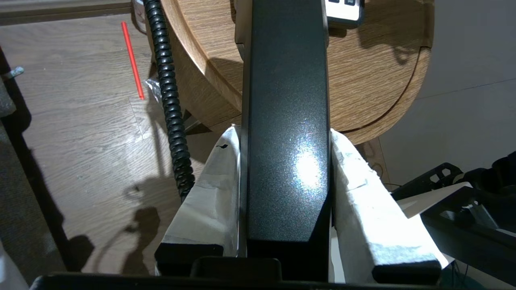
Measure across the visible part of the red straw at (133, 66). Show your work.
Physical span ≈ 24.2 cm
Edges: (123, 21), (142, 99)
Span in pixels = √((142 − 123)² + (99 − 21)²) = 80 px
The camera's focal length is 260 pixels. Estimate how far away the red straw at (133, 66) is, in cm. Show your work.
Distance = focal length × physical span ÷ span in pixels = 260 × 24.2 ÷ 80 = 78.7 cm
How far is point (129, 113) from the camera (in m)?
0.78
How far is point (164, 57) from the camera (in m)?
0.25
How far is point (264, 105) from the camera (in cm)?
10.3
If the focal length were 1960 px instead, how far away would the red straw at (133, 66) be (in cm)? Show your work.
Distance = focal length × physical span ÷ span in pixels = 1960 × 24.2 ÷ 80 = 592.9 cm
